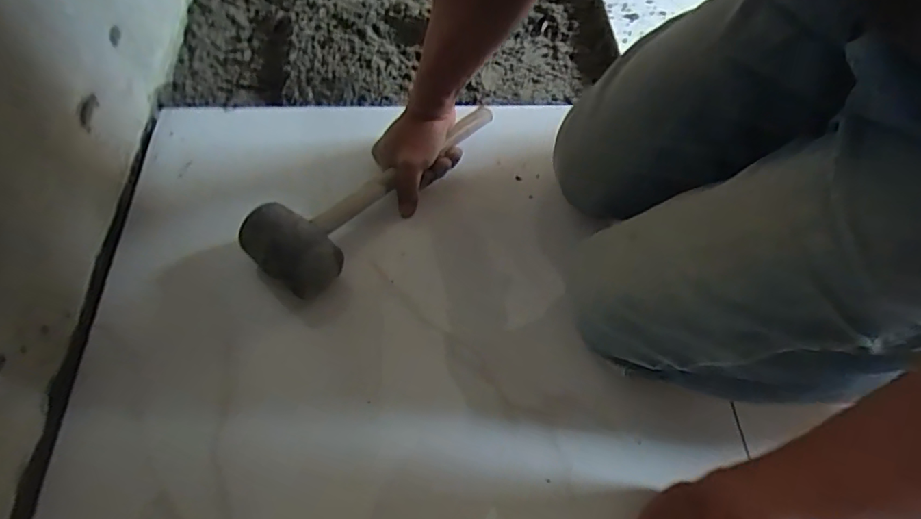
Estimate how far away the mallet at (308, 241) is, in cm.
55.6
